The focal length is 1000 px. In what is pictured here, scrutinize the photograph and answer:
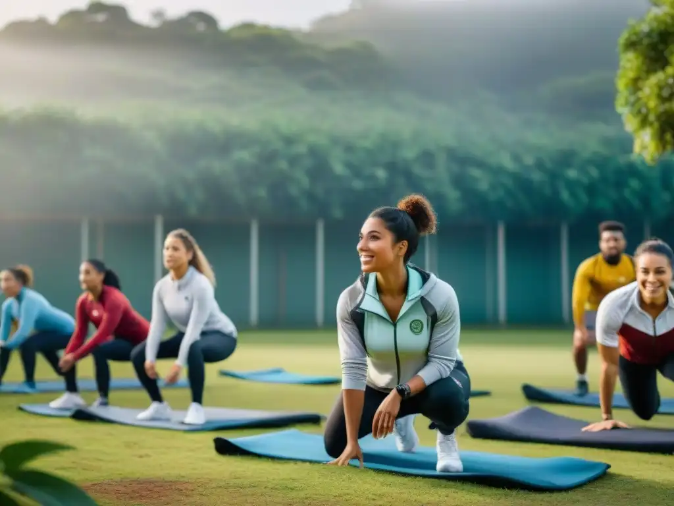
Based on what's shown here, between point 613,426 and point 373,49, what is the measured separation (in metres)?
49.6

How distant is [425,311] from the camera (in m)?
4.09

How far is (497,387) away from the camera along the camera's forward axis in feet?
27.9

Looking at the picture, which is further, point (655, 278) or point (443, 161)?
point (443, 161)

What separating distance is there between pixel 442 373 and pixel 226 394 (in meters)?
4.14

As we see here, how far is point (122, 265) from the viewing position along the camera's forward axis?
19516 millimetres

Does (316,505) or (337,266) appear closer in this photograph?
(316,505)

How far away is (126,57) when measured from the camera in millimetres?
47938

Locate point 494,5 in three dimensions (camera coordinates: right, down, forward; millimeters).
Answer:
(9574, -15010, 60438)

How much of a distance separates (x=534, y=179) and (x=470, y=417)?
49.9ft

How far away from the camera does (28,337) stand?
26.1 feet

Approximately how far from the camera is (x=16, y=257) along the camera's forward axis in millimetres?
19125

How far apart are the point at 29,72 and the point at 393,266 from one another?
44.1 m

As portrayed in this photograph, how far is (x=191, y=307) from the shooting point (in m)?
6.25

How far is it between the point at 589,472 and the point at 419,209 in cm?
133

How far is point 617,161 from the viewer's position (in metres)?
21.3

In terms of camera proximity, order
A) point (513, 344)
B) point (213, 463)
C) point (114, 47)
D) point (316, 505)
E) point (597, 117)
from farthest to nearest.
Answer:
point (114, 47) → point (597, 117) → point (513, 344) → point (213, 463) → point (316, 505)

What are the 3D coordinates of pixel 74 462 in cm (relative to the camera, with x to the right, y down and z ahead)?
(-121, 96, 458)

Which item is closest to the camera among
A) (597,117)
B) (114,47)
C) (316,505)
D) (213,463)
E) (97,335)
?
(316,505)

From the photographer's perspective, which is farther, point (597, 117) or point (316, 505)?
point (597, 117)

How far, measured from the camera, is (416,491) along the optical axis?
12.6 feet

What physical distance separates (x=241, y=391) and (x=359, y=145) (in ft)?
42.4

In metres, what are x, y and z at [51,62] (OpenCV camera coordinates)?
(-12.68, -8.44, 44.22)
